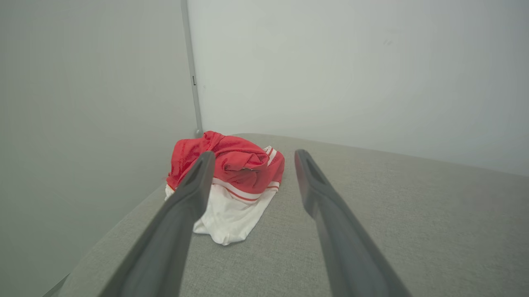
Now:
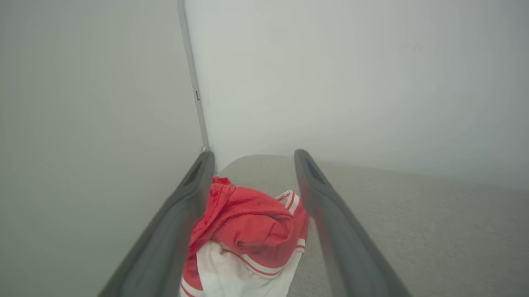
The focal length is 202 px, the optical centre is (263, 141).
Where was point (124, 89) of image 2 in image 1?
[129, 65]
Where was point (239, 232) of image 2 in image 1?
[226, 159]
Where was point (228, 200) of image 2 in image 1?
[218, 143]
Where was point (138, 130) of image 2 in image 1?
[139, 104]
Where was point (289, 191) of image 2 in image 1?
[269, 146]
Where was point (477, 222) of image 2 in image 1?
[421, 179]
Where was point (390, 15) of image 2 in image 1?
[364, 15]
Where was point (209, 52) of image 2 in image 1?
[207, 40]
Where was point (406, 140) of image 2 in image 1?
[377, 126]
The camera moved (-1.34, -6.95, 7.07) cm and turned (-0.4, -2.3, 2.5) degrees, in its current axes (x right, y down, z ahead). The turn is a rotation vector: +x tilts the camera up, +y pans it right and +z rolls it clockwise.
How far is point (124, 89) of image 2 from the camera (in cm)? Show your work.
Match in image 1: (129, 65)
Lens distortion: small
With the camera's turn undone = (129, 65) rotated by (0.4, 2.3, -2.5) degrees = (137, 71)
Disparity in y = 71 − 89 = -18 px
Pixels from centre = 71 − 141 = -70 px
Depth = (focal length × move down − pixels from centre × move ahead) ÷ disparity = (202 × (-6.95) − (-70) × 7.07) ÷ (-18) = (-1403.9 − (-494.9)) ÷ (-18) = -909 ÷ (-18) = 50.5 cm
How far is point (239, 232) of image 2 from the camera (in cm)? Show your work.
Match in image 1: (226, 159)
Lens distortion: small
With the camera's turn undone = (226, 159) rotated by (0.4, 2.3, -2.5) degrees = (235, 159)
Disparity in y = 159 − 232 = -73 px
Pixels from centre = 159 − 141 = 18 px
Depth = (focal length × move down − pixels from centre × move ahead) ÷ disparity = (202 × (-6.95) − 18 × 7.07) ÷ (-73) = (-1403.9 − 127.26) ÷ (-73) = -1531.16 ÷ (-73) = 21.0 cm
